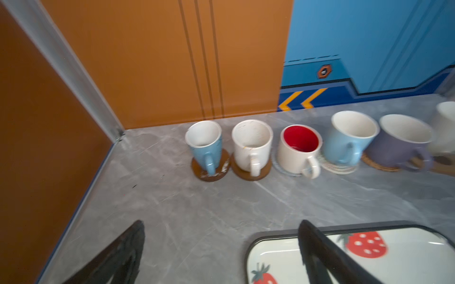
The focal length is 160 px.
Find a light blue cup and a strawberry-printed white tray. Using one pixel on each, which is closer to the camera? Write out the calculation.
Light blue cup: pixel (354, 128), depth: about 37.8 cm
Strawberry-printed white tray: pixel (408, 255), depth: about 27.2 cm
Compare the depths: 27.2 < 37.8
Closer to the camera: strawberry-printed white tray
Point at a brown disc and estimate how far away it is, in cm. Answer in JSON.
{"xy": [201, 174], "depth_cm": 41.6}
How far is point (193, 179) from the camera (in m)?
0.423
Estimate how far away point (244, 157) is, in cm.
35.7
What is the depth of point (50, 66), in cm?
41.0
